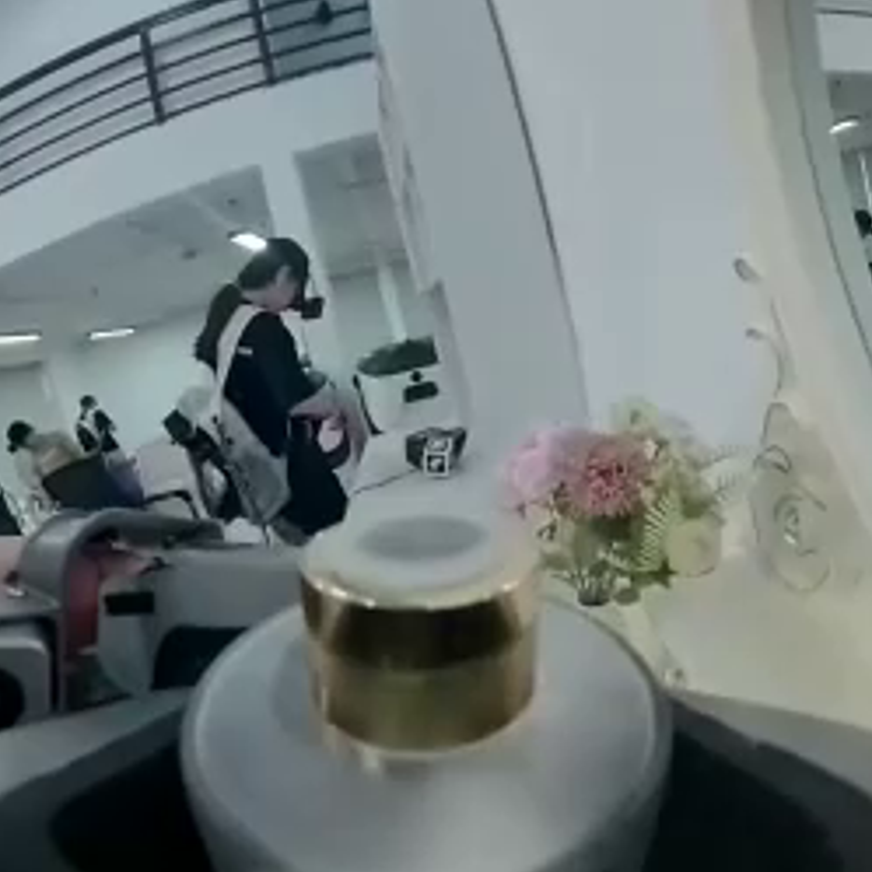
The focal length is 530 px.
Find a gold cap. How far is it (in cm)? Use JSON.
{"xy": [414, 604], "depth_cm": 6.8}
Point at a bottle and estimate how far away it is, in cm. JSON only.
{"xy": [428, 758], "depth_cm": 7.3}
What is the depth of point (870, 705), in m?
0.29
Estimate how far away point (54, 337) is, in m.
4.58
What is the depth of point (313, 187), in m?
3.14
